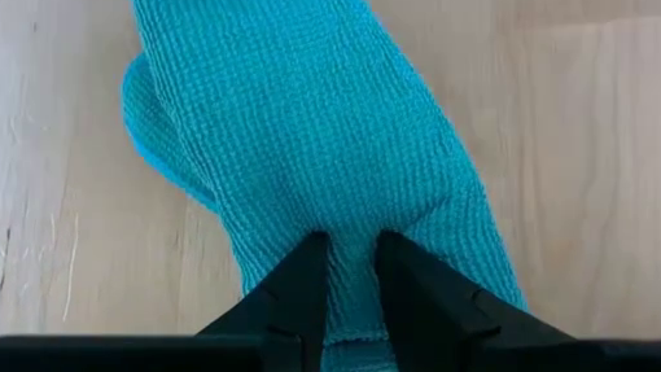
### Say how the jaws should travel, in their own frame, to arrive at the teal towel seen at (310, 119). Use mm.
11 left, then 36 up, then 5 forward

